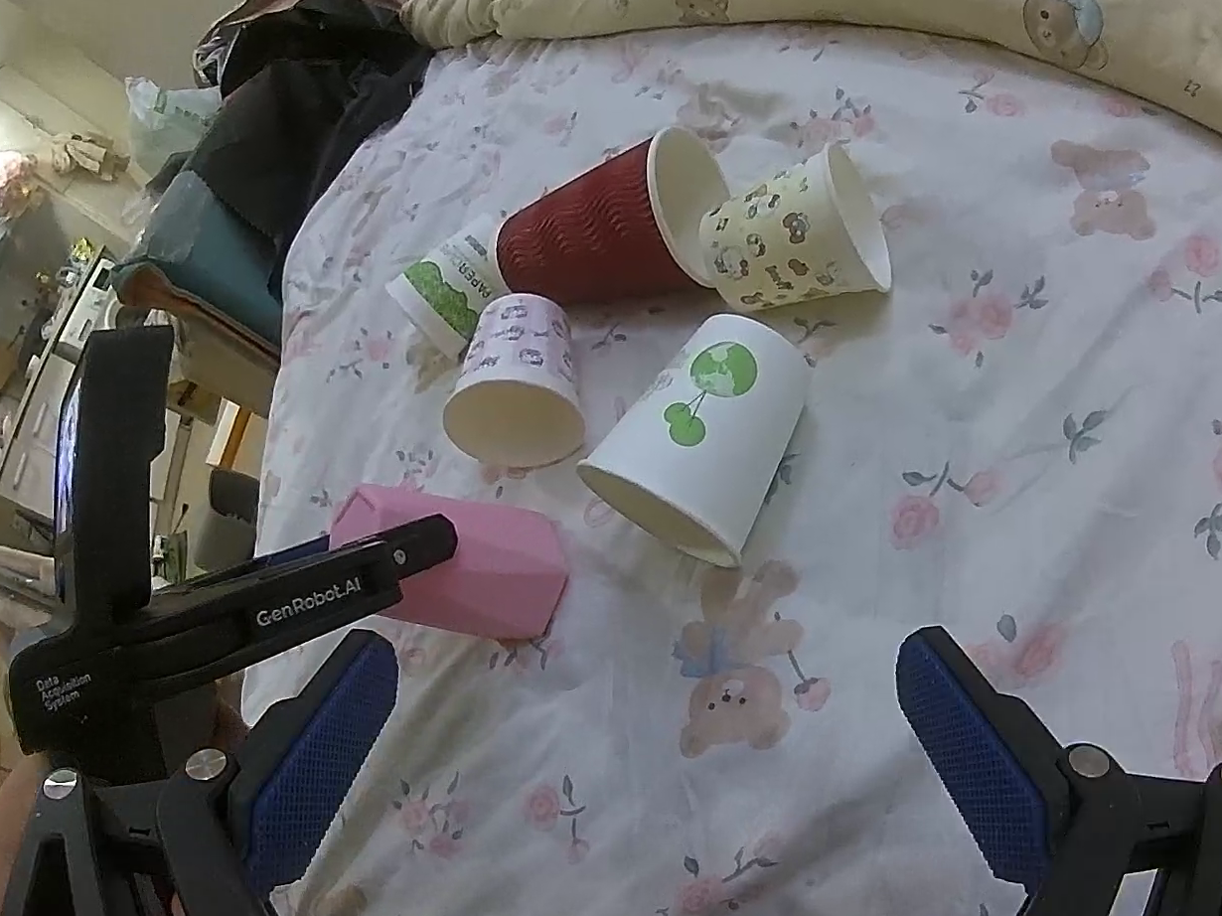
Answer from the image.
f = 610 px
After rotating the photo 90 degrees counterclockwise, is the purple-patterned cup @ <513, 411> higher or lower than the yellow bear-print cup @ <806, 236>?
lower

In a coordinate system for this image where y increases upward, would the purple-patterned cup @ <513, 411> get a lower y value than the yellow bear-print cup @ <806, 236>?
yes

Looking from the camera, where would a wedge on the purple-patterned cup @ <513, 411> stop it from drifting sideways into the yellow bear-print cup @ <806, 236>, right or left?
right

